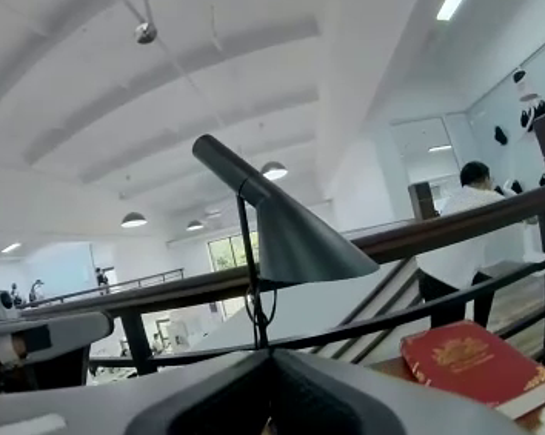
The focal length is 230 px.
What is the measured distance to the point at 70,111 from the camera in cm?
281.9

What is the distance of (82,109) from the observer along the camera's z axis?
2.931m

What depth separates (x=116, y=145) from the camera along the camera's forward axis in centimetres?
408.0

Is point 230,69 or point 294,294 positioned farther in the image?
point 230,69

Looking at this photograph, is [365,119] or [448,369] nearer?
[448,369]

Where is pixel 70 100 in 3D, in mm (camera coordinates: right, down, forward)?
(-2999, -1813, 2636)

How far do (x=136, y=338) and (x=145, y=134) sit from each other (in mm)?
4560

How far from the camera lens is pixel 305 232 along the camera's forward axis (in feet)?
0.927

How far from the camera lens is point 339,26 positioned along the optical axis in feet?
7.348

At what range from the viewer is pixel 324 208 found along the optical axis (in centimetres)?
763.6

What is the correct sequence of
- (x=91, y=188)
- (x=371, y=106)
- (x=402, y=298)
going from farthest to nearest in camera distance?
(x=91, y=188)
(x=371, y=106)
(x=402, y=298)

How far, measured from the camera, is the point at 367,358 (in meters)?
1.755

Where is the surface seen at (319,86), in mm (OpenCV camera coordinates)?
(903, -2542, 4183)

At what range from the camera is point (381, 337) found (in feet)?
5.813

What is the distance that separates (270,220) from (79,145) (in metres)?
5.082

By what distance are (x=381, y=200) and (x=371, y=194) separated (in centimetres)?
36.6

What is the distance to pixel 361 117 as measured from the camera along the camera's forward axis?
8.707 feet

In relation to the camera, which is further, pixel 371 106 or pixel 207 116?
pixel 207 116

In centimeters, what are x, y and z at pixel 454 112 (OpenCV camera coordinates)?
(288.8, -171.7, 301.8)

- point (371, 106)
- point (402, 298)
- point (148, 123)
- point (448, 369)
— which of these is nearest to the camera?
point (448, 369)

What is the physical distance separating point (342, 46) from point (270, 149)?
3762mm

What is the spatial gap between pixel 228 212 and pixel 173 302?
6750mm

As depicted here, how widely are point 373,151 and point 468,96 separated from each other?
1.865 m
